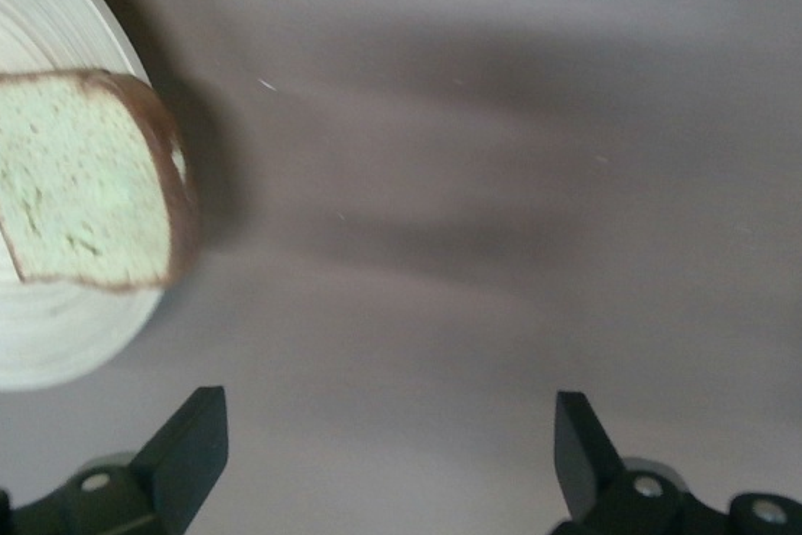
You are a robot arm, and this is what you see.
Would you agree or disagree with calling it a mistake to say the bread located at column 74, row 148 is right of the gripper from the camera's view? agree
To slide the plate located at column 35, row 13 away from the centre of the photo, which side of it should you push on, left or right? right
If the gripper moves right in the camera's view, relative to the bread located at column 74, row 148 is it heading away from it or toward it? away from it
